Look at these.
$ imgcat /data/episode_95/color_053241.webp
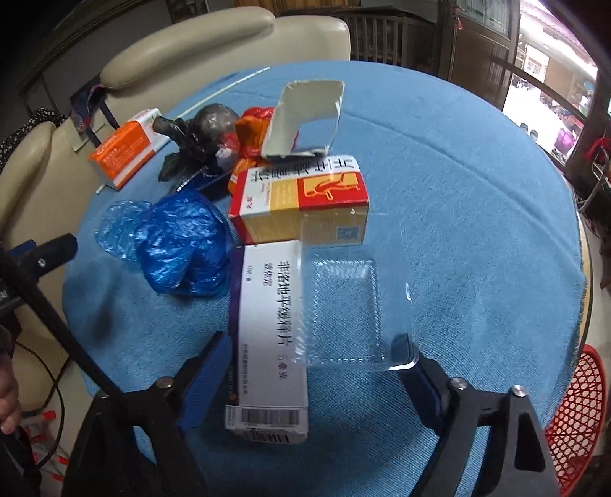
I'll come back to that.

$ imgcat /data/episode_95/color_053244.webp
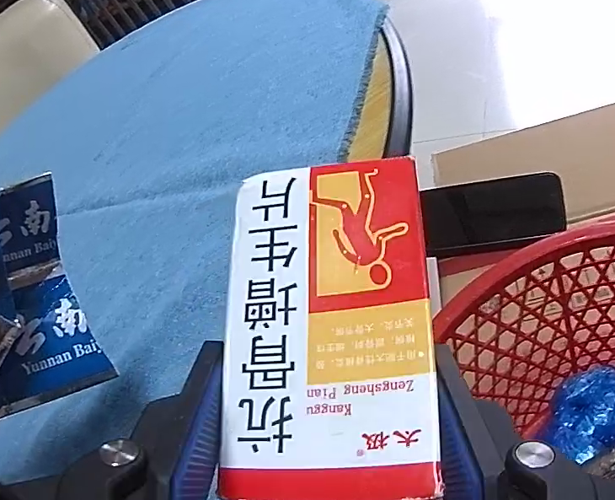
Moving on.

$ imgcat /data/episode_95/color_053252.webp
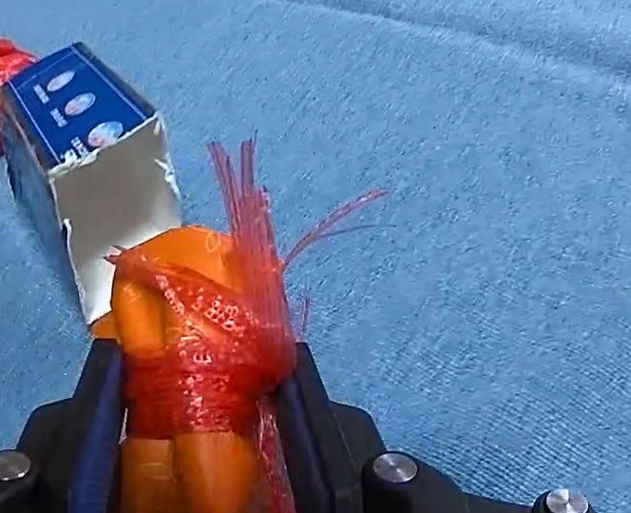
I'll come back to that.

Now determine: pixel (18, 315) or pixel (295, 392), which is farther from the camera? pixel (18, 315)
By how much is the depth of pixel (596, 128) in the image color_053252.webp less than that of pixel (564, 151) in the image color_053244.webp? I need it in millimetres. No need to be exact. 253
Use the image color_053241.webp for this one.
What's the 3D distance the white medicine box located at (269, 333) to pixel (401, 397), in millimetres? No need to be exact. 83
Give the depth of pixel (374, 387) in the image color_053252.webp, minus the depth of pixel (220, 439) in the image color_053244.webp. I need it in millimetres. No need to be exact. 59
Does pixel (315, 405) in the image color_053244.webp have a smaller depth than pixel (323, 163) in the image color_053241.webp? Yes.
